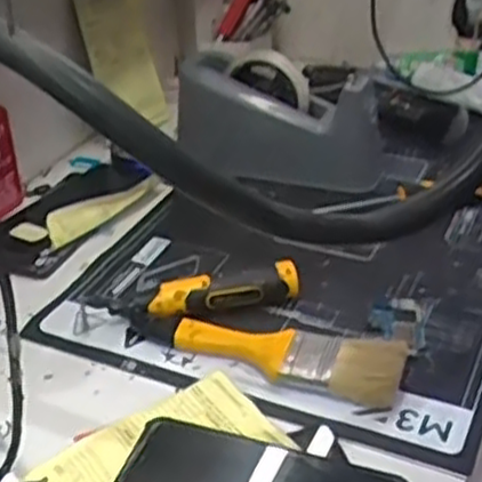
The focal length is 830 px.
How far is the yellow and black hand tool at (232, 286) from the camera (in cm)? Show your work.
Opposite edges: (146, 308), (300, 279)
True size across the view ≈ 12.0 cm
Size in the image = √((300 − 146)² + (308 − 279)²) = 157 px
Depth = focal length × true size / size in the image = 830 × 12.0 / 157 = 63.4 cm
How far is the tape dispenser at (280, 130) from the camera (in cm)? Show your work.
Opposite edges: (179, 107), (381, 136)
True size across the view ≈ 21.0 cm
Size in the image = √((381 − 179)² + (136 − 107)²) = 204 px
Depth = focal length × true size / size in the image = 830 × 21.0 / 204 = 85.4 cm
